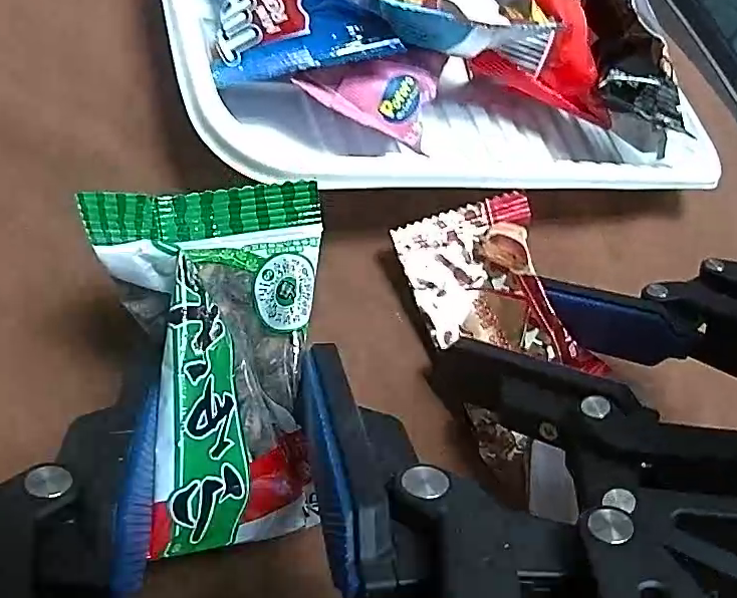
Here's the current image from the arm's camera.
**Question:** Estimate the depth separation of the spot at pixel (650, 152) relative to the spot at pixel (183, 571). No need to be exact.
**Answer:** 13 cm

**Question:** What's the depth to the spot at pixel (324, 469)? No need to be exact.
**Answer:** 9 cm

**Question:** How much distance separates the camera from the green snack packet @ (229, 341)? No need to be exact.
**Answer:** 11 cm

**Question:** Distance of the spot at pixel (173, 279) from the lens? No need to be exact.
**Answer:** 11 cm

